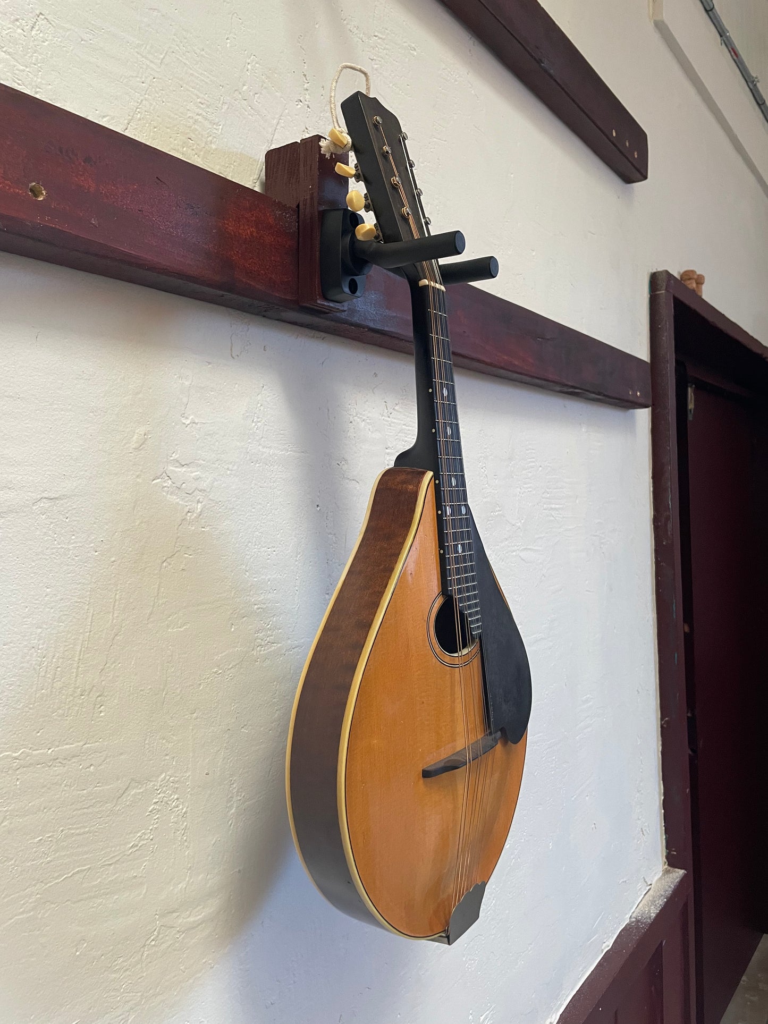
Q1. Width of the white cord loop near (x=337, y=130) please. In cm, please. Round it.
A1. I'd say 3 cm.

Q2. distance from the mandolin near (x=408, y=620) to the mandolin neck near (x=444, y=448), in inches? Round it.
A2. About 5 in, straight-line.

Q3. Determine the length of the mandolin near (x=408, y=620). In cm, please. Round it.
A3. My estimate is 62 cm.

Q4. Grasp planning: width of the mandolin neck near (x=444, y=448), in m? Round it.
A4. Approximately 0.04 m.

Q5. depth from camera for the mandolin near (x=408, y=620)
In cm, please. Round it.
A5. The depth is 72 cm.

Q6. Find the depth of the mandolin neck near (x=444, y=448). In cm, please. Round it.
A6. Estimated at 76 cm.

